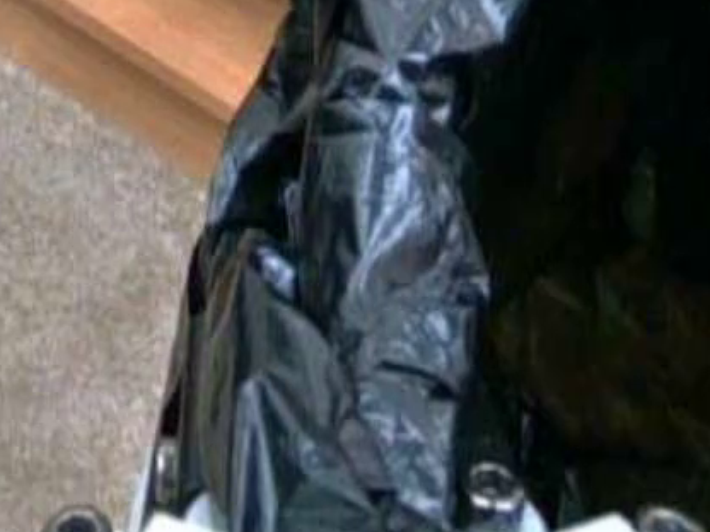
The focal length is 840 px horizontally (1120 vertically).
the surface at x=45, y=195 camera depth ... 544 mm
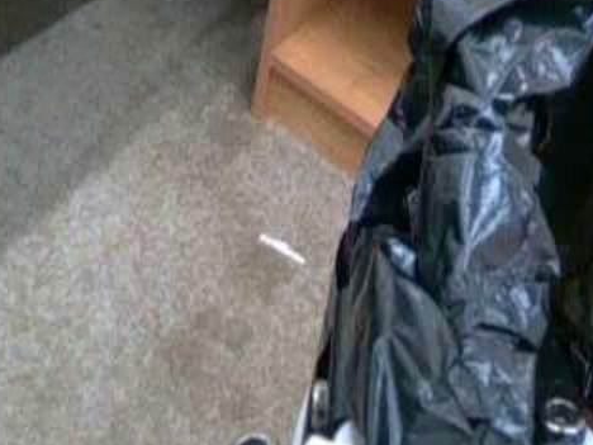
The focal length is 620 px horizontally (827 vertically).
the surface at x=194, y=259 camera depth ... 595 mm
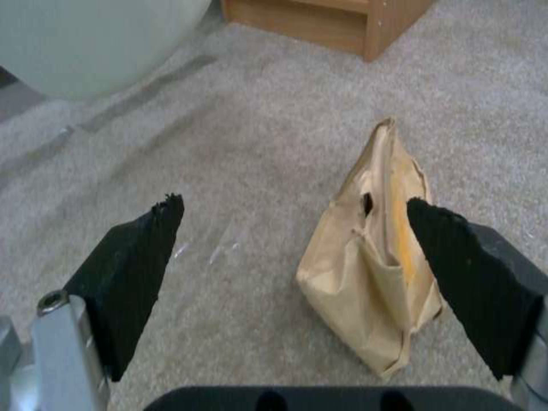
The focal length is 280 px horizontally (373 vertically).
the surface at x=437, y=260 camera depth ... 105 mm
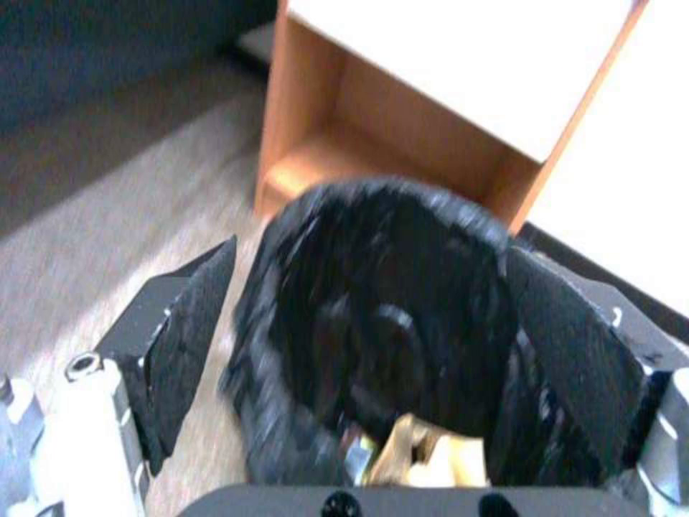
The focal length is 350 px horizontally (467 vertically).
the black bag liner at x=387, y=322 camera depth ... 364 mm
